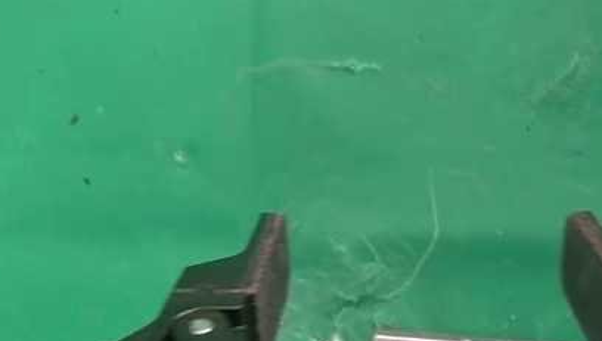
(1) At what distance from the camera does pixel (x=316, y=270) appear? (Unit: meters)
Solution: Roughly 0.245 m.
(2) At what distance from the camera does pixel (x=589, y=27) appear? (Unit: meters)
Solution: Roughly 0.245 m.
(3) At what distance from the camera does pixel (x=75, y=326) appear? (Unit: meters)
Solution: Roughly 0.256 m.
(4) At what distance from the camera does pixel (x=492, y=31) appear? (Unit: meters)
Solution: Roughly 0.250 m.
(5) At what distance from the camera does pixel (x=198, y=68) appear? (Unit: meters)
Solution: Roughly 0.264 m.
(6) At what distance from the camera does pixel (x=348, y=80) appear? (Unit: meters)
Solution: Roughly 0.255 m.
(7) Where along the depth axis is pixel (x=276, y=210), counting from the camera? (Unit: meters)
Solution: That's 0.251 m.
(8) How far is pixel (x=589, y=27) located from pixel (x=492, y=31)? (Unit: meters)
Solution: roughly 0.039 m
